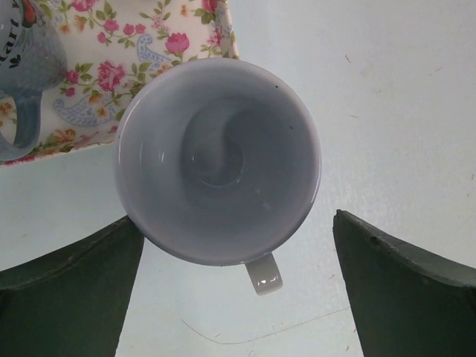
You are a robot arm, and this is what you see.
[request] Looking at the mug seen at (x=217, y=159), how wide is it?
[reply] 8.7 centimetres
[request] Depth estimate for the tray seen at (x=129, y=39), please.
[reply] 21.3 centimetres
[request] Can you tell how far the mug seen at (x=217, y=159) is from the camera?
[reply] 18.3 centimetres
